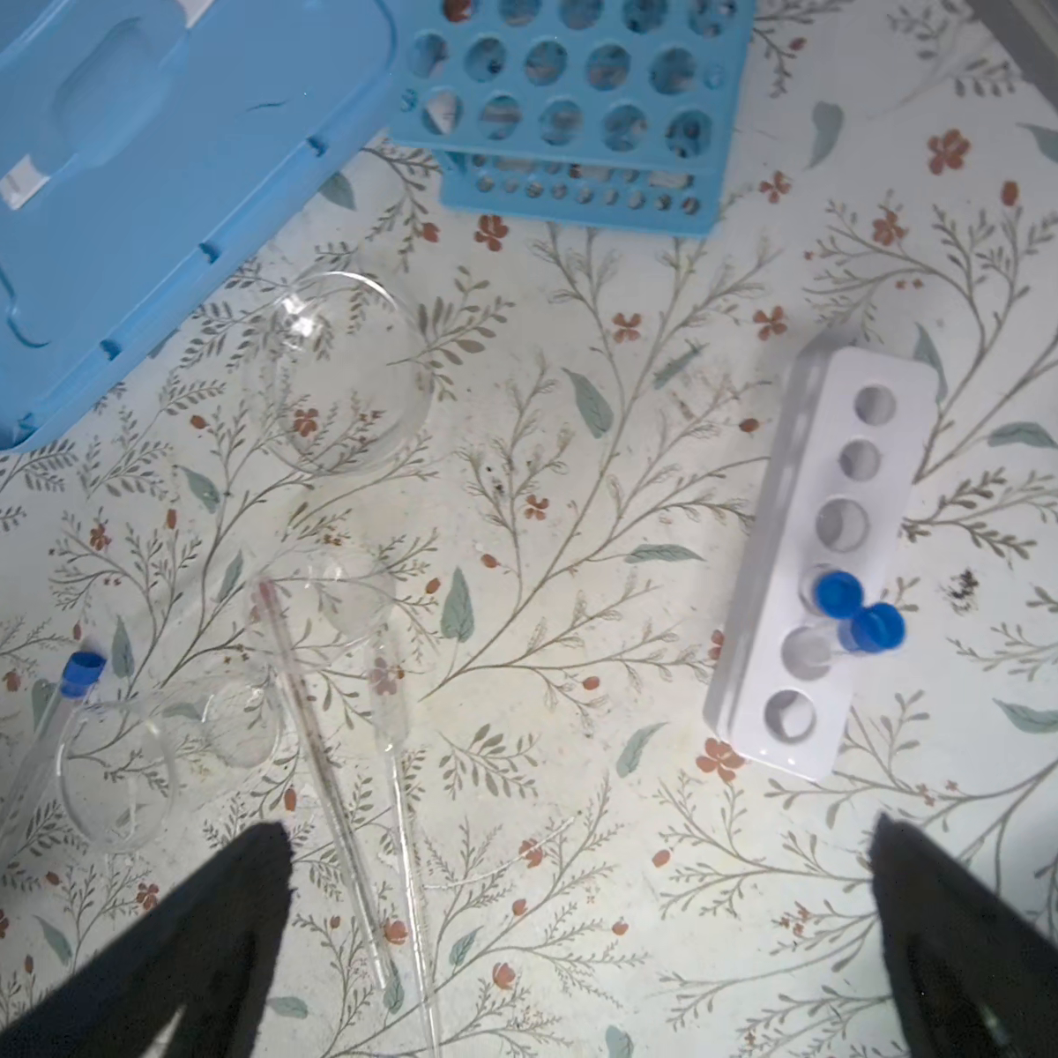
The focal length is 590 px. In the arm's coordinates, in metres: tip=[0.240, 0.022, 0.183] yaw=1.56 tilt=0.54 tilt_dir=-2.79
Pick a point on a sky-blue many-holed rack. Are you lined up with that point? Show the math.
Sky-blue many-holed rack: pixel (568, 104)
Spot straight below the gripper: (657, 651)
Offset right in the picture: about -0.026 m
Offset up in the picture: about 0.198 m
Picture right, in the arm's axes = (cos(yaw), sin(yaw)) = (cos(1.56), sin(1.56)) = (0.011, 1.000)
Picture up, in the arm's axes = (-sin(yaw), cos(yaw)) = (-1.000, 0.011)
Move = offset right * picture right + offset up * picture up = -0.026 * (0.011, 1.000) + 0.198 * (-1.000, 0.011) = (-0.198, -0.024) m
Goal = tip + move = (0.240, 0.022) + (-0.198, -0.024) = (0.042, -0.002) m
Length of the move = sqrt((-0.198)^2 + (-0.024)^2) = 0.199 m
Lined up (within 0.02 m)? 0.199 >= 0.02, so no
